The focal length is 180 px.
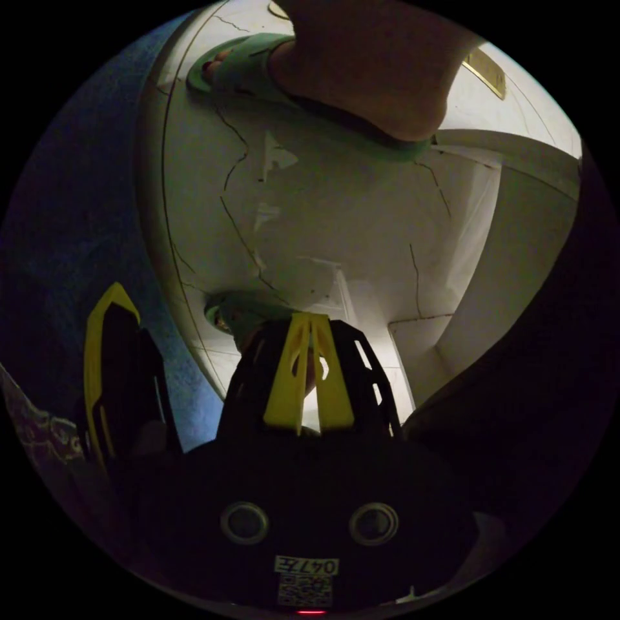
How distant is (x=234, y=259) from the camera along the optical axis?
0.259m

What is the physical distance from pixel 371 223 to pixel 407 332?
246 millimetres

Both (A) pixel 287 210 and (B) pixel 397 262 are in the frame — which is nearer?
(A) pixel 287 210

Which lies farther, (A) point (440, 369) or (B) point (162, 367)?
(A) point (440, 369)

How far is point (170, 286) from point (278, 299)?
217 mm

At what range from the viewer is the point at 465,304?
22.7cm

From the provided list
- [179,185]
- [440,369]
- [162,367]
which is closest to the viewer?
[179,185]

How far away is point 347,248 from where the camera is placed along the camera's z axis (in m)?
0.255

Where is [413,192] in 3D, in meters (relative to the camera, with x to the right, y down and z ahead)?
(0.136, -0.167, 0.188)

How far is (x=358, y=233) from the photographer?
0.237 metres

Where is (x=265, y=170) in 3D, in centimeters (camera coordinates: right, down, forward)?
(-5.6, -17.4, 17.1)

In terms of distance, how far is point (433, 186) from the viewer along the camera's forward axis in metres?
0.178

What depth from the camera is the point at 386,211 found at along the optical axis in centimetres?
21.2

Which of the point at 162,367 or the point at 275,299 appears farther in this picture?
the point at 275,299

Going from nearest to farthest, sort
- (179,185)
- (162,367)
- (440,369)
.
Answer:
(179,185)
(162,367)
(440,369)

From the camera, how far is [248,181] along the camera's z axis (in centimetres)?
17.9

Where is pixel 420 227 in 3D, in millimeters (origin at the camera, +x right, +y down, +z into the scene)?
(163, -133, 226)

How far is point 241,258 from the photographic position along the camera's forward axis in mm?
259

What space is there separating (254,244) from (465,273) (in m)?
0.396

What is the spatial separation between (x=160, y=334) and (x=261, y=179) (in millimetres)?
257

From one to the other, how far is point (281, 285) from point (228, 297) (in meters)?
0.102

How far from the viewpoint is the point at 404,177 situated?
0.576ft

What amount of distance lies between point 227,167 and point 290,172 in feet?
0.261
